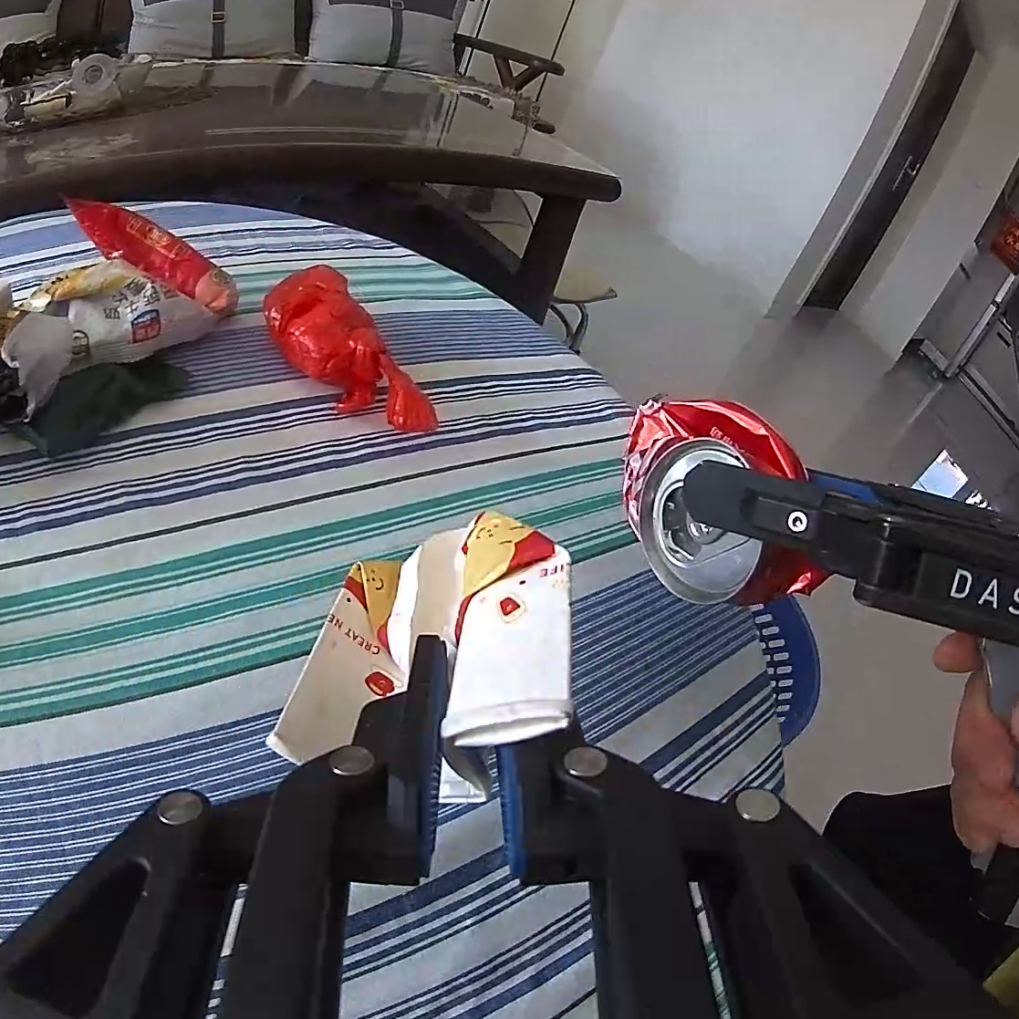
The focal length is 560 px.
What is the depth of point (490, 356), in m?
0.317
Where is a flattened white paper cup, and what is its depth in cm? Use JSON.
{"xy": [493, 620], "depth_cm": 10.7}
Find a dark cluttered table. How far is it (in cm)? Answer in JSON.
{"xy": [293, 146], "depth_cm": 42.3}
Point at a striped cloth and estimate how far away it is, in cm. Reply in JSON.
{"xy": [110, 693], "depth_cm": 14.2}
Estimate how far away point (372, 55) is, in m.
1.421
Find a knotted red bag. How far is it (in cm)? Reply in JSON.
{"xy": [329, 337], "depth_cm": 23.7}
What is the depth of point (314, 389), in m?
0.258
